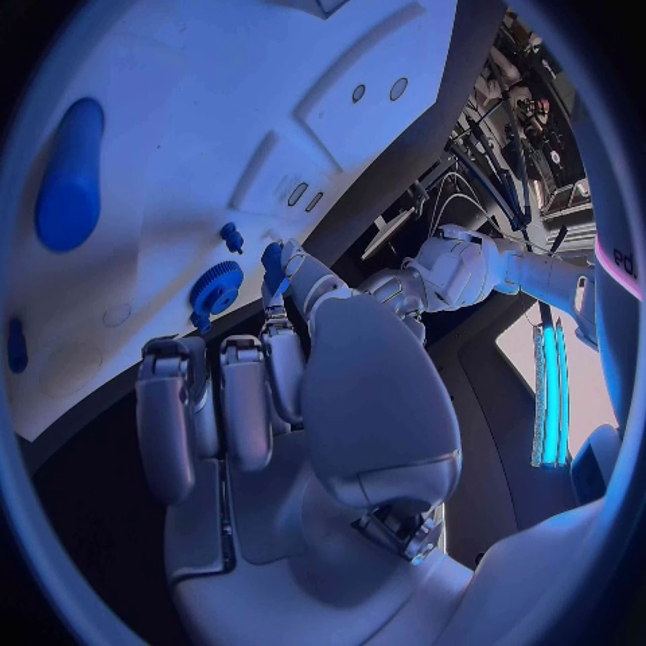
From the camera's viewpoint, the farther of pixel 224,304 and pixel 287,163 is pixel 224,304.
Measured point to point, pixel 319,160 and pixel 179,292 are 16 centimeters apart.
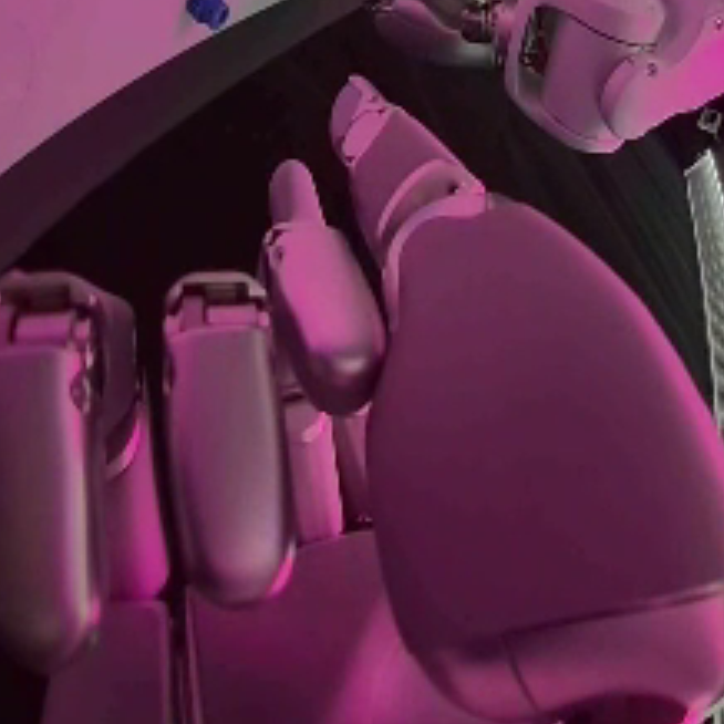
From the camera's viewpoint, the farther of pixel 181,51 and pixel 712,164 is pixel 712,164.
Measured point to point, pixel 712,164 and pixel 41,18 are 327 centimeters apart.
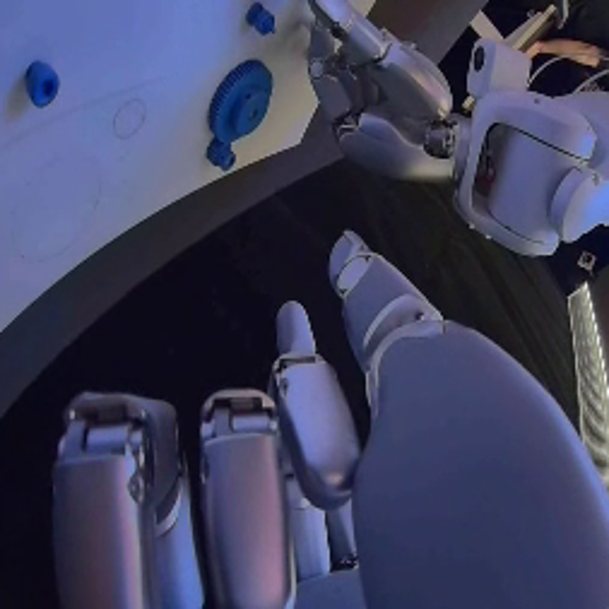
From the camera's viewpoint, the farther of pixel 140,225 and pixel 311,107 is pixel 311,107.
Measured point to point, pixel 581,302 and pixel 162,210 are 309 centimeters apart.
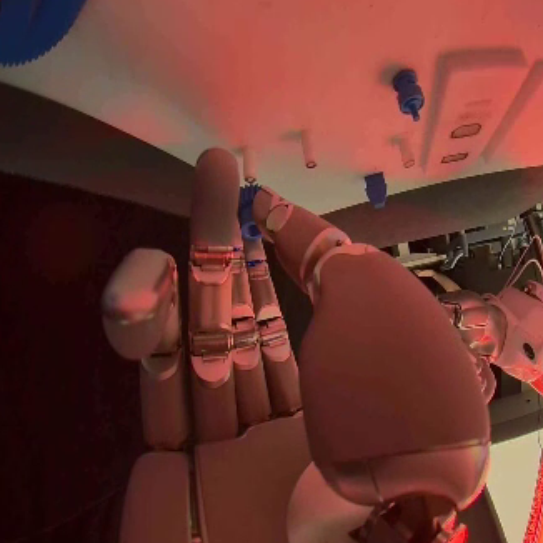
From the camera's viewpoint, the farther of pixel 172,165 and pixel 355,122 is pixel 172,165.
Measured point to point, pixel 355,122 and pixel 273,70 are 6 centimeters apart.
